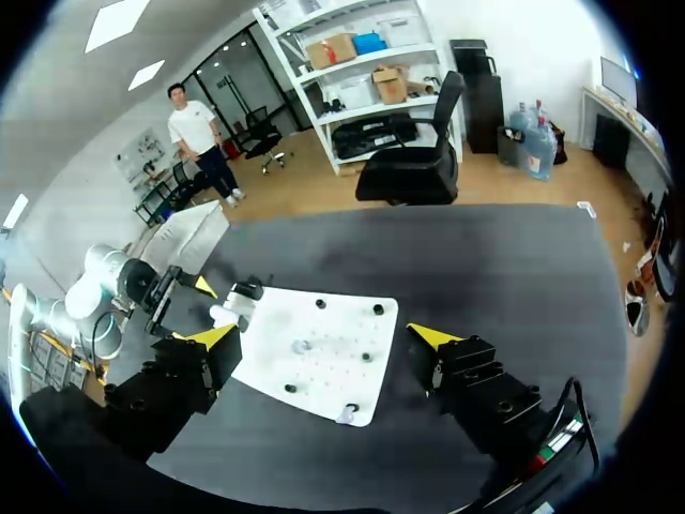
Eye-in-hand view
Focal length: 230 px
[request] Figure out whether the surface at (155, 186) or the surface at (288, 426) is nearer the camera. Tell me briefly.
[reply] The surface at (288, 426) is closer to the camera.
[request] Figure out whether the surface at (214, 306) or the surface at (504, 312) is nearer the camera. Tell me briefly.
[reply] The surface at (504, 312) is closer to the camera.
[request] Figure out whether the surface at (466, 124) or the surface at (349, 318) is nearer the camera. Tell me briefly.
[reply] The surface at (349, 318) is closer to the camera.
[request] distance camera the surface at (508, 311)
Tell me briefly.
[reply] It's 20.0 centimetres away.
